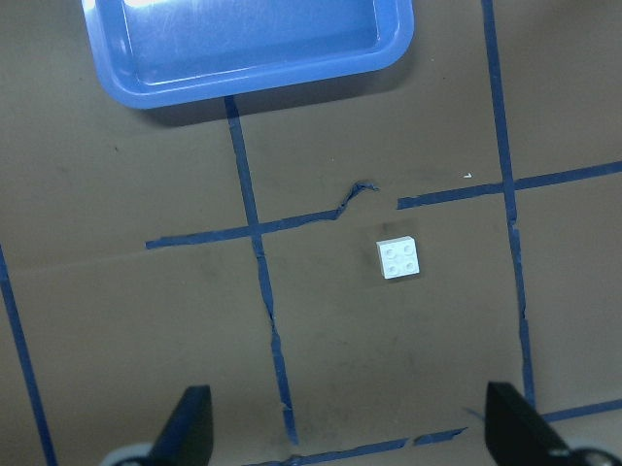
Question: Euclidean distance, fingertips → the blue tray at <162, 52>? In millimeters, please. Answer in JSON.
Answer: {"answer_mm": 352}

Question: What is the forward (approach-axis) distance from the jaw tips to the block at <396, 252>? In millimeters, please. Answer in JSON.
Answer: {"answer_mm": 244}

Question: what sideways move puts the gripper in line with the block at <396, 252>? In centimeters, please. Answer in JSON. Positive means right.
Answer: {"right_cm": 6.1}

